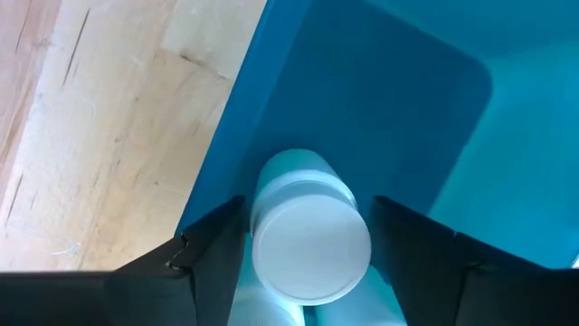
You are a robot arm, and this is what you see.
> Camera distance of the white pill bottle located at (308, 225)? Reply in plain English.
Maybe 8.5 cm.
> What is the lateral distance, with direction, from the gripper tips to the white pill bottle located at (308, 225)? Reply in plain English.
Maybe 0.4 cm to the left.
